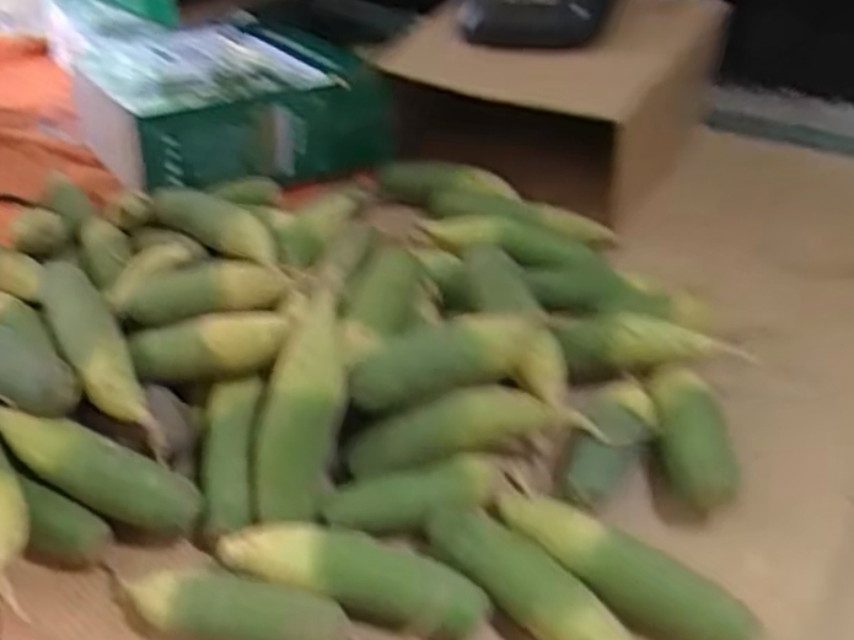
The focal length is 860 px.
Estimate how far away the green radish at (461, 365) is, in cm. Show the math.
Edges: (349, 388), (549, 331)
True span ≈ 19.5 cm
Span in pixels = √((549 - 349)² + (388 - 331)²) = 208 px
Distance from the camera = focal length · true span / span in pixels = 860 · 19.5 / 208 = 80.6 cm
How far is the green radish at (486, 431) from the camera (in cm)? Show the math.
Edges: (344, 458), (579, 414)
True span ≈ 21.4 cm
Span in pixels = √((579 - 344)² + (458 - 414)²) = 239 px
Distance from the camera = focal length · true span / span in pixels = 860 · 21.4 / 239 = 77.0 cm
